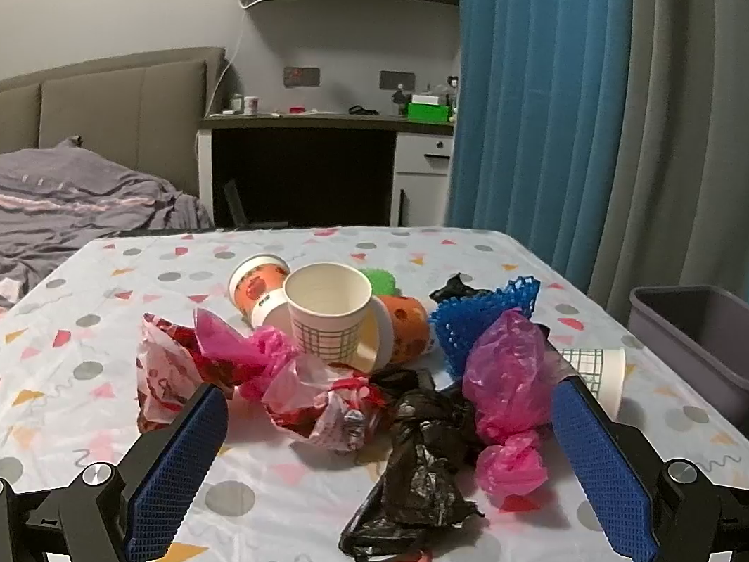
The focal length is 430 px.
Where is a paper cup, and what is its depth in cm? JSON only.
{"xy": [326, 297], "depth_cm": 34.1}
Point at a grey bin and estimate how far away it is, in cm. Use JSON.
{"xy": [717, 342], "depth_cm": 51.0}
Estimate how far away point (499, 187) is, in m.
1.175
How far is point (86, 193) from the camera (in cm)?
129.8
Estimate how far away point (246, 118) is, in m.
1.370
